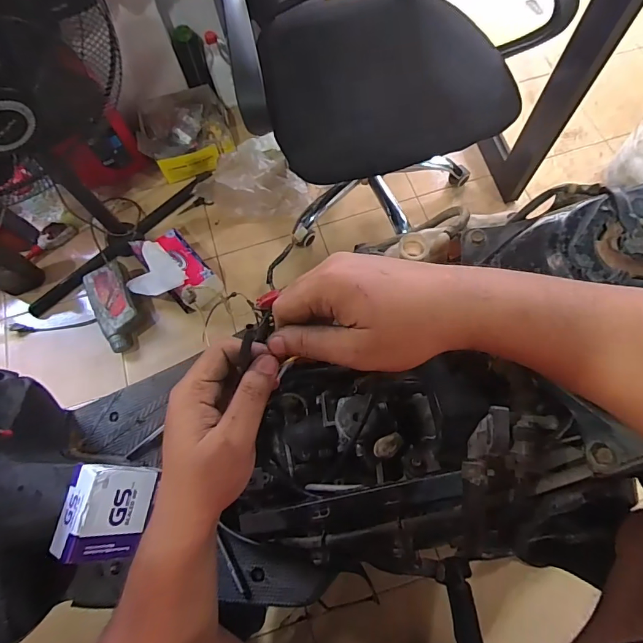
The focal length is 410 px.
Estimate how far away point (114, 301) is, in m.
1.04
